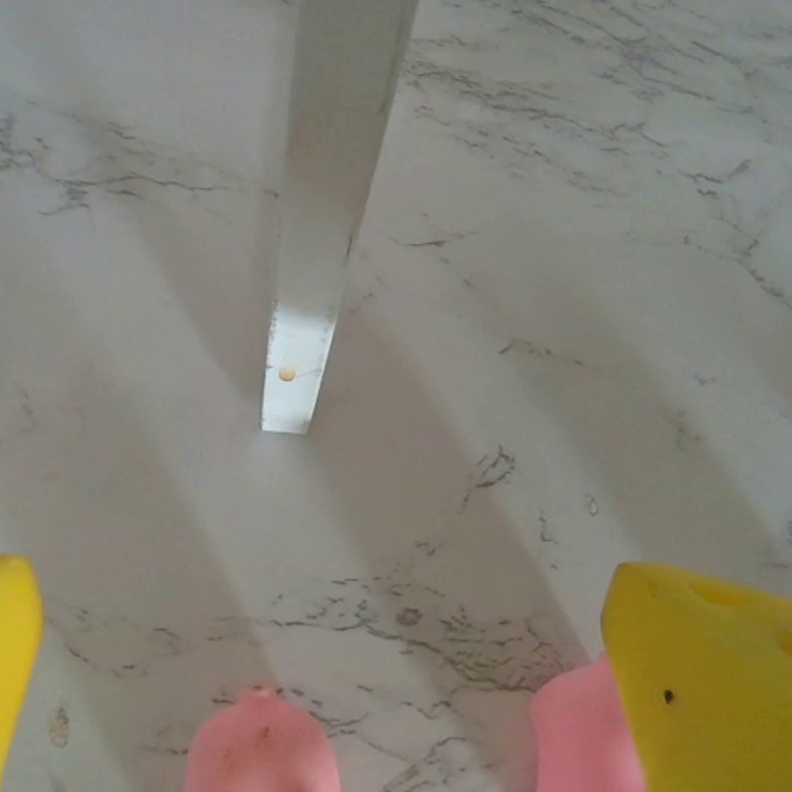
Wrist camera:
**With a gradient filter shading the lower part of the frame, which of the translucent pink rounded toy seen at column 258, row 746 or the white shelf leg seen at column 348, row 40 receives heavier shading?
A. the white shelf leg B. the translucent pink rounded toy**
B

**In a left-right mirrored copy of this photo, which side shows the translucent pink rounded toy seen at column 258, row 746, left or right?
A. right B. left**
A

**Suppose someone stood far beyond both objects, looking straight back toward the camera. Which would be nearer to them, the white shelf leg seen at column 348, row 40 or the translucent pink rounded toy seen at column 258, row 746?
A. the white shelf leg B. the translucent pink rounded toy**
B

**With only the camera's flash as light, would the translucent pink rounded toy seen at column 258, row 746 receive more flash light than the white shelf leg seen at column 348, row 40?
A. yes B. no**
B

